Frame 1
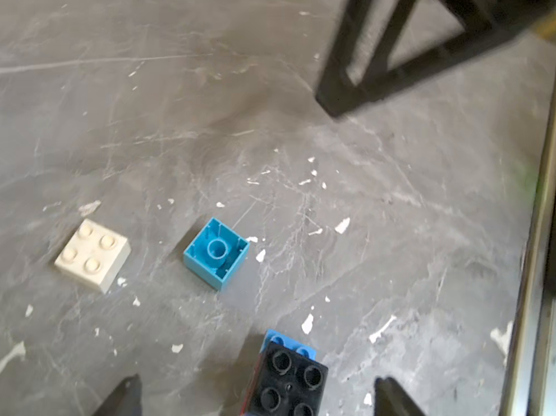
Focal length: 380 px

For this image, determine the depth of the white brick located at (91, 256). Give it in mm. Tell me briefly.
233mm.
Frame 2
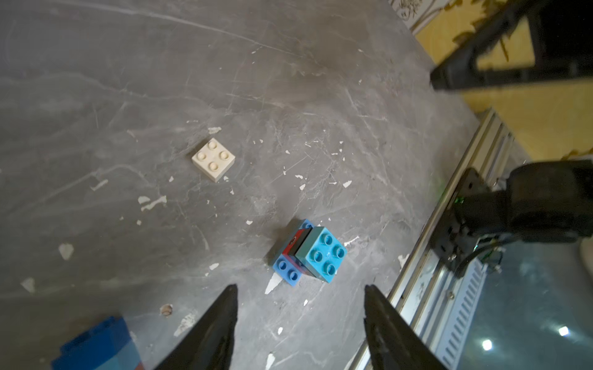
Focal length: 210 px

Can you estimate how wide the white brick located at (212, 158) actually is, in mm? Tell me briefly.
I'd say 36mm.
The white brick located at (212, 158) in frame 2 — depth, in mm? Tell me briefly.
Its depth is about 221mm.
